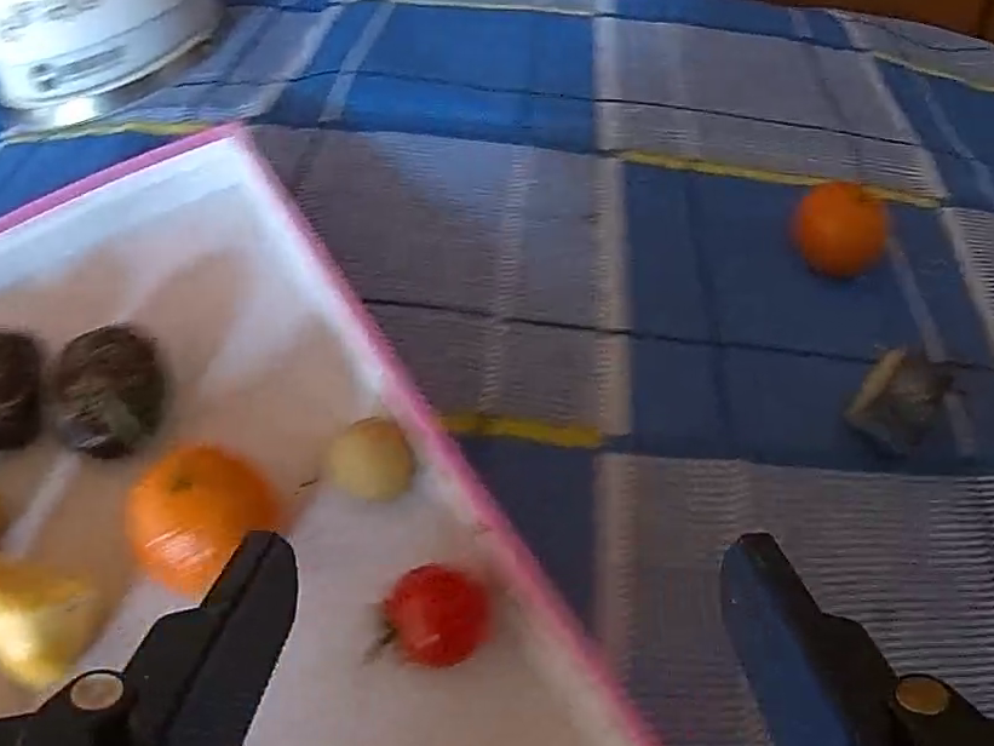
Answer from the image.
Suppose the small red fruit at [435, 610] is moved to where the dark brown round fruit at [111, 392] now sits. Which way does it go in the image, left or right?
left
If a horizontal line sweeps down the photo from its top edge, which would it touch first, the dark brown round fruit at [111, 392] or the small red fruit at [435, 610]?
the dark brown round fruit
After rotating the image a quarter turn to the right, would the small red fruit at [435, 610] sit above or below the dark brown round fruit at [111, 392]?
below
